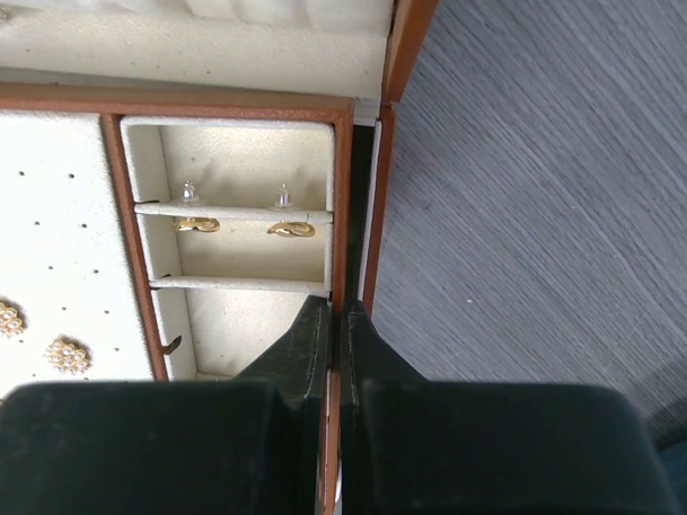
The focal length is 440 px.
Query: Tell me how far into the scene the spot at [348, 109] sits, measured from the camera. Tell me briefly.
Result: Depth: 106 millimeters.
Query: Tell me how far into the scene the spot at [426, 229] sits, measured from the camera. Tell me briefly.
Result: Depth: 206 millimeters.
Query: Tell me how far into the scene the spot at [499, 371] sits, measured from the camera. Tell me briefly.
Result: Depth: 236 millimeters.
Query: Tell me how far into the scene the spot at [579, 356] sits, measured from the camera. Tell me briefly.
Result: Depth: 230 millimeters.
